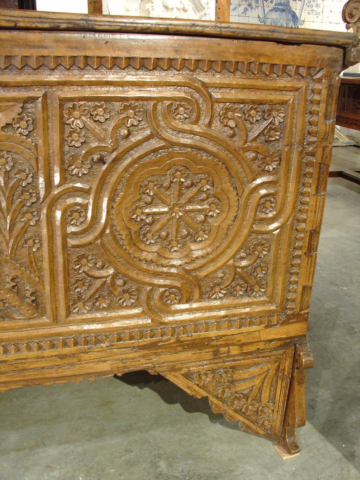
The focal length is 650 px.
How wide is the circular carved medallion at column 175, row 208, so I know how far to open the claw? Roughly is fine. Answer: Probably around 0.2 m.
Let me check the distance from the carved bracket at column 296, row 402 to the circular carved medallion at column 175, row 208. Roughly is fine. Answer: Just about 0.5 m.
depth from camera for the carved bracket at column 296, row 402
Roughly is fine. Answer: Roughly 1.4 m from the viewpoint.
